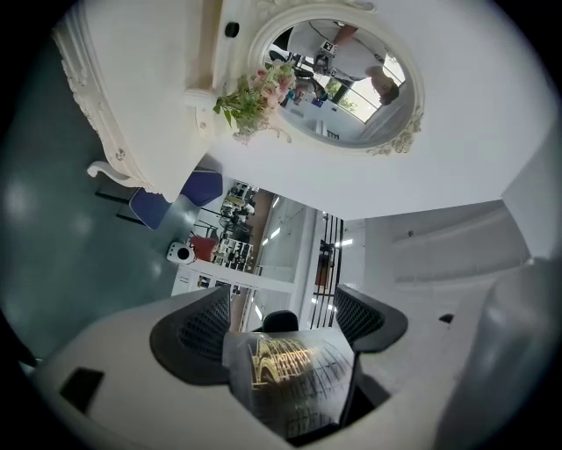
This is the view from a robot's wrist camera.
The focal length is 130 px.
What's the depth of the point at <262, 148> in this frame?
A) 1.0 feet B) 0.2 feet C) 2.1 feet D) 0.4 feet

C

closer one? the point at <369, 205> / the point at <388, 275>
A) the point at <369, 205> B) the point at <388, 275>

A

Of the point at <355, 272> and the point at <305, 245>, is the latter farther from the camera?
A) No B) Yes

A

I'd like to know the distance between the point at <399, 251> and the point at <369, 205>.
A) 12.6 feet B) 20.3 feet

A

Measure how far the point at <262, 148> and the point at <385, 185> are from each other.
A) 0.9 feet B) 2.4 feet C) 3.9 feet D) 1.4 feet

B

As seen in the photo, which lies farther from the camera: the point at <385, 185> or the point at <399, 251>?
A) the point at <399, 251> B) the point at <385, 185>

A

